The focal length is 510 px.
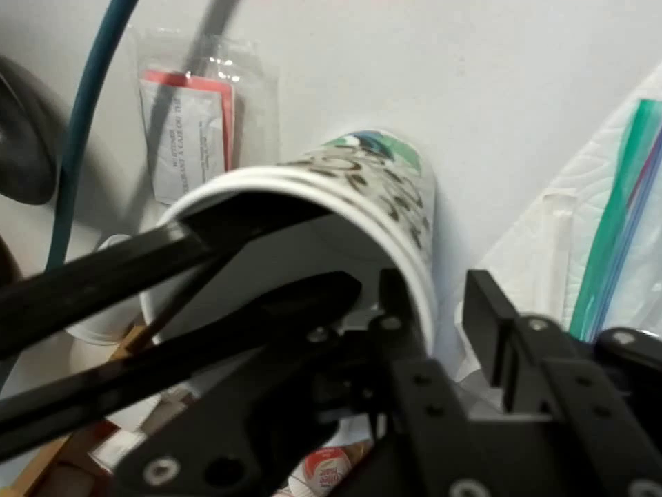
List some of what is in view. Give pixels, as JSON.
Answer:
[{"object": "patterned paper cup", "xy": [396, 186]}]

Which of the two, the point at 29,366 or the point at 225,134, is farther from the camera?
the point at 29,366

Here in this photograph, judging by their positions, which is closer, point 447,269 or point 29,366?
point 447,269

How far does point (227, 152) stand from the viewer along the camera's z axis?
253 millimetres

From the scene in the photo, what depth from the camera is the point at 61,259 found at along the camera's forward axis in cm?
29.2

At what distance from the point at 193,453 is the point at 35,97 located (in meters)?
0.248

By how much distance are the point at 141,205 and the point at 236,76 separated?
0.307ft

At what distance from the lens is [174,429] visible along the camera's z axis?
8.9cm

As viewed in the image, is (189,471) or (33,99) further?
(33,99)

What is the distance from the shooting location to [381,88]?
22.9 cm

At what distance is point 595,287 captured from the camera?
0.750 ft

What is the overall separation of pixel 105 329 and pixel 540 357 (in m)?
0.238

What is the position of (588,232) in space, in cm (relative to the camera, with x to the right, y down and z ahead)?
(12.2, -0.7, 23.7)

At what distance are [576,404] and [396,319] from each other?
48mm

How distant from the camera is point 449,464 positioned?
0.073 meters

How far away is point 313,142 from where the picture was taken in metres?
0.247

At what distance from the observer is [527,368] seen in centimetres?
10.9

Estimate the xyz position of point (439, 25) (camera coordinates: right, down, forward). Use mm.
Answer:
(46, -94, 213)
